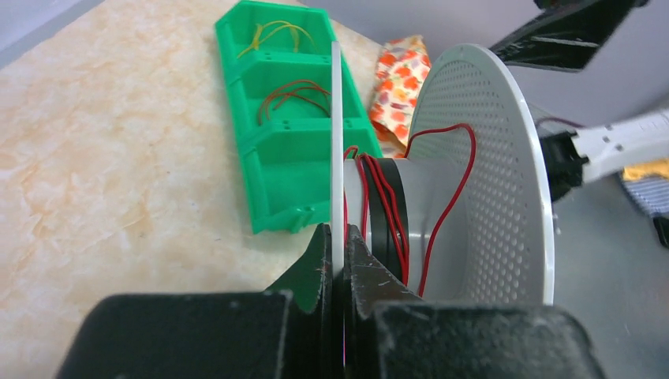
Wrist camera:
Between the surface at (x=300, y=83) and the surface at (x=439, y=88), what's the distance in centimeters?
About 37.6 centimeters
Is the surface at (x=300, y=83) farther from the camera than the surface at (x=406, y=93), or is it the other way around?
The surface at (x=406, y=93)
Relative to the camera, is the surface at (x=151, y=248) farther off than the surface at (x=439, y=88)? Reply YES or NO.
YES
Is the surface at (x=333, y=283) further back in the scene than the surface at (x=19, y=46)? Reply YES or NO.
NO
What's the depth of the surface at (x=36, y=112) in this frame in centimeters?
About 41.7 centimeters
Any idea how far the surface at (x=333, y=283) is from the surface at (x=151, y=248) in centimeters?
About 37.3 centimeters
